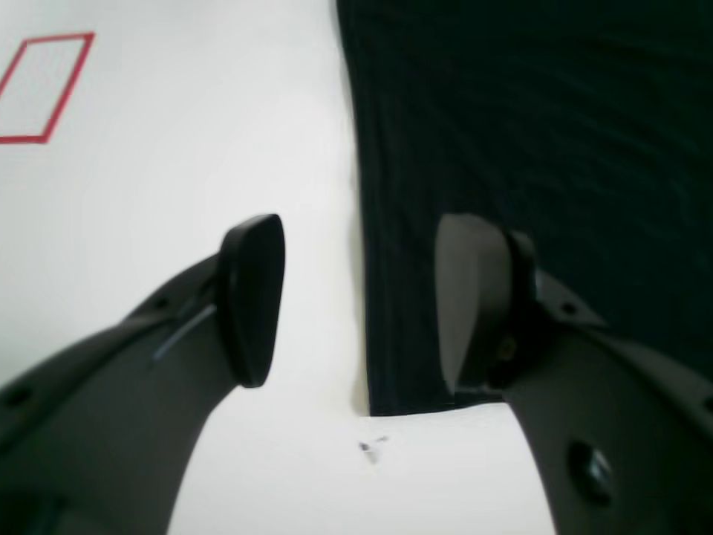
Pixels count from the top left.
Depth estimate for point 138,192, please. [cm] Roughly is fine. Approximately 36 cm.
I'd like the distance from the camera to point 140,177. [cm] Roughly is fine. Approximately 36 cm.
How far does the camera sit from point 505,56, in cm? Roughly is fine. Approximately 35 cm.
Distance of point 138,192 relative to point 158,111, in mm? Approximately 90 mm.
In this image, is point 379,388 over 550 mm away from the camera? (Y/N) N.
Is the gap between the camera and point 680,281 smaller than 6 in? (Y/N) N.
